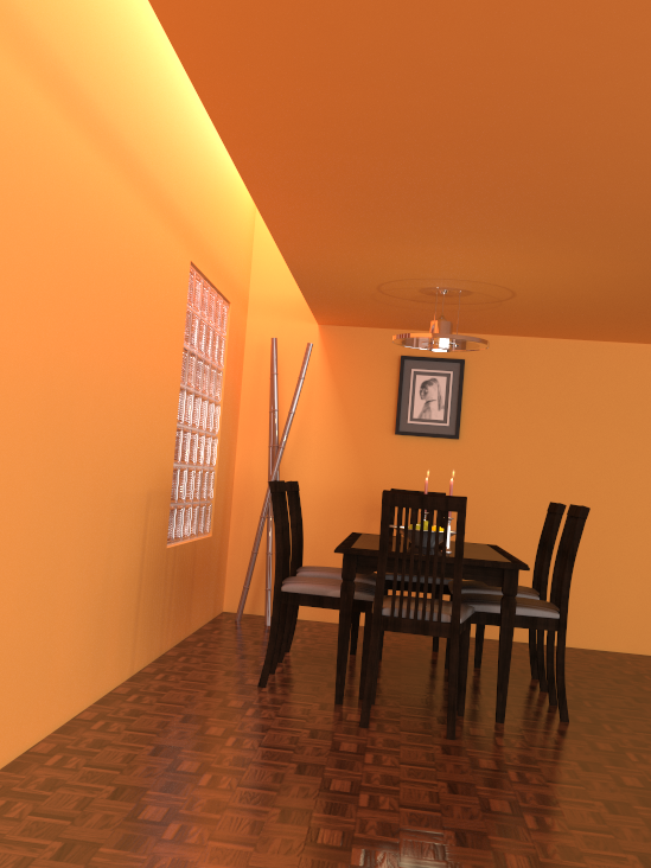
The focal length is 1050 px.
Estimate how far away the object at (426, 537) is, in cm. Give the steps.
Edges: (390, 532), (463, 540)
True size ≈ 30.8 cm
Size in pixels = √((463 − 390)² + (540 − 532)²) = 73 px
Distance from the camera = focal length × true size ÷ size in pixels = 1050 × 30.8 ÷ 73 = 443.0 cm
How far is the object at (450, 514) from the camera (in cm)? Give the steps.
Edges: (453, 469), (450, 554)
True size ≈ 33.3 cm
Size in pixels = √((453 − 450)² + (554 − 469)²) = 85 px
Distance from the camera = focal length × true size ÷ size in pixels = 1050 × 33.3 ÷ 85 = 411.4 cm
